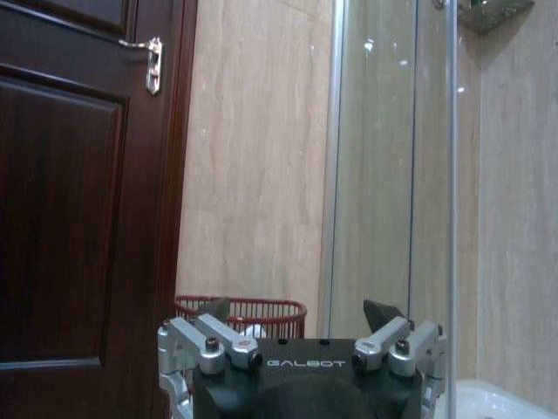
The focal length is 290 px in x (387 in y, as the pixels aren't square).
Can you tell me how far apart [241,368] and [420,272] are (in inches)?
24.52

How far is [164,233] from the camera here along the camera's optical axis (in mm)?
812

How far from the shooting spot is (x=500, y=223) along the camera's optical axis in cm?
121.3

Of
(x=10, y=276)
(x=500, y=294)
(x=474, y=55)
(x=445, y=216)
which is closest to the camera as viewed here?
(x=445, y=216)

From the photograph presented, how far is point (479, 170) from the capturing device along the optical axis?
4.306 feet

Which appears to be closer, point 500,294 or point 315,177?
point 315,177

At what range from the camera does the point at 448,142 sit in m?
0.637

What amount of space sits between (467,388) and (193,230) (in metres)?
1.183

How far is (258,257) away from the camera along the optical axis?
918 mm

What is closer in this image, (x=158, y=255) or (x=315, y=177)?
(x=158, y=255)

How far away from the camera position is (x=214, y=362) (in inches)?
5.05

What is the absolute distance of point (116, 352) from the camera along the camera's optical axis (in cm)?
85.8

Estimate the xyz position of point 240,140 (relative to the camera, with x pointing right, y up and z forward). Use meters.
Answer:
(-0.145, 0.175, 0.917)

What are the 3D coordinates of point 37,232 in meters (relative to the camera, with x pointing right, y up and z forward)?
(-0.698, -0.043, 0.794)

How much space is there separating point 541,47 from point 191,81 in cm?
136.8

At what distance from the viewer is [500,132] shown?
1249 mm

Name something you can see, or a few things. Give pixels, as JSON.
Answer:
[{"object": "hamper", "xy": [248, 312]}]

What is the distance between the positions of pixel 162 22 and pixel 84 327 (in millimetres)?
754
